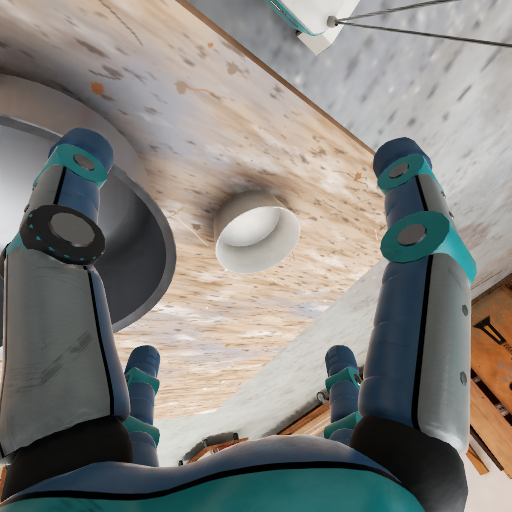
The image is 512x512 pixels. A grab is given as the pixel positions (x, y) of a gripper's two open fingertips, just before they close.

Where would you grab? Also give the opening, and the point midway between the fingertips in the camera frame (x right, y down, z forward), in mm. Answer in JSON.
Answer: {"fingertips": [[203, 257], [239, 243]], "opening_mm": 55, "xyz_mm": [-49, -7, 411]}

